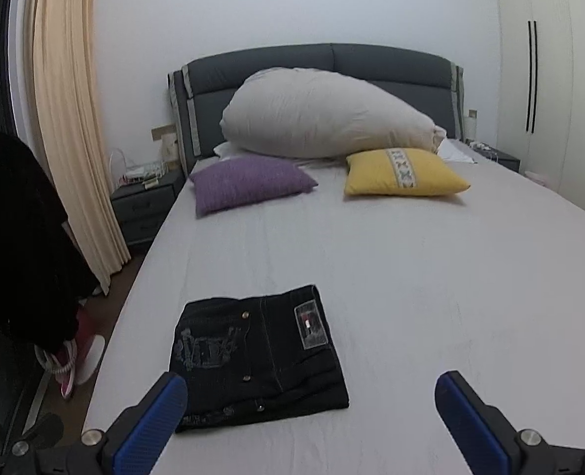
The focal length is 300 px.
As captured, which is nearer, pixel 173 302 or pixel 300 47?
pixel 173 302

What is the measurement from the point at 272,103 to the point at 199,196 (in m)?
0.568

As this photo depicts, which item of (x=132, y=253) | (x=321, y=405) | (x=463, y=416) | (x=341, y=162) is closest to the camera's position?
(x=463, y=416)

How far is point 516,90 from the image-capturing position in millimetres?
1837

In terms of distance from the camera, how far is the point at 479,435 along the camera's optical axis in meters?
0.063

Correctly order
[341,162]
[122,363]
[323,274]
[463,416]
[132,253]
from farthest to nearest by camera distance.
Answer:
[132,253] > [341,162] > [323,274] > [122,363] > [463,416]

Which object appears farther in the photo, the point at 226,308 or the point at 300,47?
the point at 300,47

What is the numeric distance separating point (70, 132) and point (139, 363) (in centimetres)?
157.9

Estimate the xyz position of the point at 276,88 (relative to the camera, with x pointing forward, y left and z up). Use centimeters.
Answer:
(127.8, 8.0, 68.9)

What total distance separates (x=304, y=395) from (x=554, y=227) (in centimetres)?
93.2

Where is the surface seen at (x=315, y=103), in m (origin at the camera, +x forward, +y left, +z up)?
(1.213, -0.091, 0.580)

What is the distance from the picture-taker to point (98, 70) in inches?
59.73

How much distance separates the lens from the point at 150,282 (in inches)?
25.07

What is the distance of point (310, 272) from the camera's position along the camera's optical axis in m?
0.594

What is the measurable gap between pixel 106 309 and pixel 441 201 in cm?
167.1

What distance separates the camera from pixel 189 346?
15.13 inches

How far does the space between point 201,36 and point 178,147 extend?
76.4 cm

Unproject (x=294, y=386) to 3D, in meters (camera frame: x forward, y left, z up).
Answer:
(0.317, -0.001, -0.168)

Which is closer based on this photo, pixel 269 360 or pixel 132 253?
pixel 269 360

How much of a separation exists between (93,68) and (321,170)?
1.701m

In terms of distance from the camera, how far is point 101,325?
1309mm

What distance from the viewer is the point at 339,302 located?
19.57 inches

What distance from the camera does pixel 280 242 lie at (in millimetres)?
719
